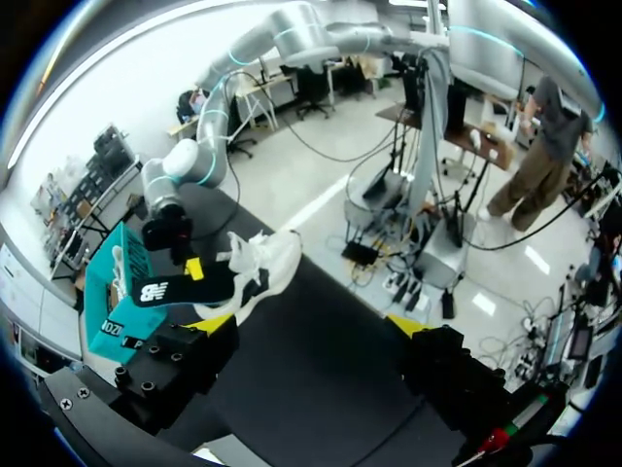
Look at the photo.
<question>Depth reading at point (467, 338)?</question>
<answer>85.6 cm.</answer>
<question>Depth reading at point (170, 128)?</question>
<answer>206.0 cm.</answer>
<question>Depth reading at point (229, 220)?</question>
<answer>62.6 cm.</answer>
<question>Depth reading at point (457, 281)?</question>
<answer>97.8 cm.</answer>
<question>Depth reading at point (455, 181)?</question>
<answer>160.9 cm.</answer>
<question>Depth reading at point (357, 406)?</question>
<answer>28.2 cm.</answer>
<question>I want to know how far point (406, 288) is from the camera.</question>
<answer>98.9 cm.</answer>
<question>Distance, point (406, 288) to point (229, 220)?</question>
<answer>91.0 cm.</answer>
